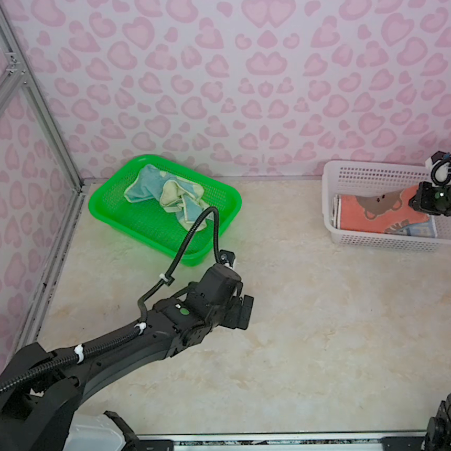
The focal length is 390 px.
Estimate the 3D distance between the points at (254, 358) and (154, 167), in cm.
61.6
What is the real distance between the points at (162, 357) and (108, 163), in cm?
79.5
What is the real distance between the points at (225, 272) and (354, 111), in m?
0.654
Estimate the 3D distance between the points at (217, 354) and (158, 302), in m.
0.308
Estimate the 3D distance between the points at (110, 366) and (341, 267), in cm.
68.7
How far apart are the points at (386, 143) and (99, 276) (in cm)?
89.7
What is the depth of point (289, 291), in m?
0.990
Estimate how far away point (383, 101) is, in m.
1.061
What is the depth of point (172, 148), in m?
1.172
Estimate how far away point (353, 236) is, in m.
1.004
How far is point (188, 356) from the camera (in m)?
0.885
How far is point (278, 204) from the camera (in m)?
1.173
